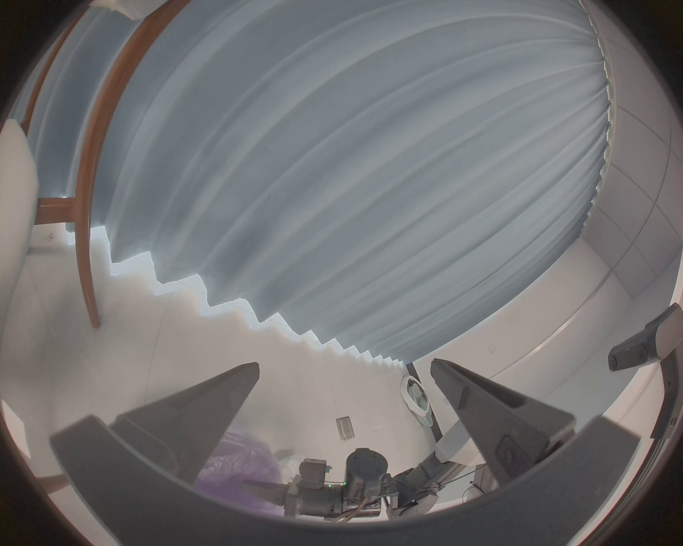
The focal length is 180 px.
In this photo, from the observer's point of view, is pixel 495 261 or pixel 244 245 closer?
pixel 244 245

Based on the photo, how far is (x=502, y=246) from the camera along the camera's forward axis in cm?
82.1

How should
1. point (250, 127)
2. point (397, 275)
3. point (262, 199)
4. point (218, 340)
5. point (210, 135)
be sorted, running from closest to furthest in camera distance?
point (250, 127) → point (210, 135) → point (262, 199) → point (218, 340) → point (397, 275)

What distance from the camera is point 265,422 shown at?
1.617 feet

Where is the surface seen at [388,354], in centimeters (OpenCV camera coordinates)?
(41.7, 70.3, 149.9)

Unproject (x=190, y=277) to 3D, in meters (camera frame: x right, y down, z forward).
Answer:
(-0.554, 0.014, 0.561)

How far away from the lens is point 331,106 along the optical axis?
296 millimetres

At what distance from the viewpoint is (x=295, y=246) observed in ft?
1.935

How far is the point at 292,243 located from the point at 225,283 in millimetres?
251

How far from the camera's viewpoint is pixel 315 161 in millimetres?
415

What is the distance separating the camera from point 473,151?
43.4 centimetres

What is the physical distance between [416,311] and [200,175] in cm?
115.2

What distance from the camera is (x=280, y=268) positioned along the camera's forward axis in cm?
64.7

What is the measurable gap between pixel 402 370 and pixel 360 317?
4.747 ft

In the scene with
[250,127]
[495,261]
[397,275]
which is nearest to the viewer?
[250,127]

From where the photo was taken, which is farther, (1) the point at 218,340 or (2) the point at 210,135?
(1) the point at 218,340

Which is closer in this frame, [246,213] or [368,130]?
[368,130]

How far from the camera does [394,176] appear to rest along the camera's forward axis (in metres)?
0.499

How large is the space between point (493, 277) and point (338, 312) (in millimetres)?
1047

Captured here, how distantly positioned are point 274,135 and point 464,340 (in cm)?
240.1

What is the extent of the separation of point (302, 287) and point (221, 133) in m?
0.516

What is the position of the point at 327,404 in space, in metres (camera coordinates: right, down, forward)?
(-0.066, 0.628, 0.768)

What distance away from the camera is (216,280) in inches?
21.52
